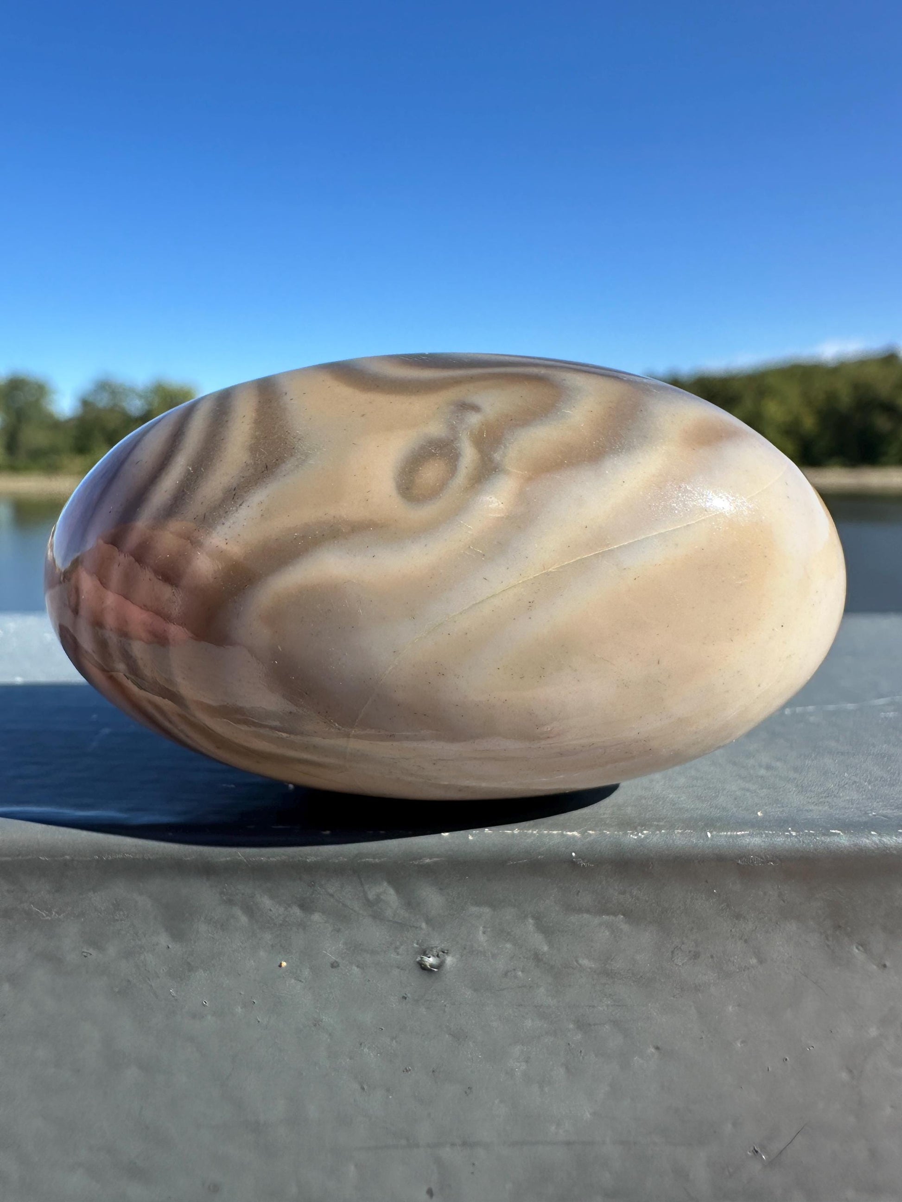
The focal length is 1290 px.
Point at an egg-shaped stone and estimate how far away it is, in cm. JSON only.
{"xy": [444, 577], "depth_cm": 11.5}
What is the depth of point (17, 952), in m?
0.121
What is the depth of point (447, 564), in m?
0.115
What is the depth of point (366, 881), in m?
0.122
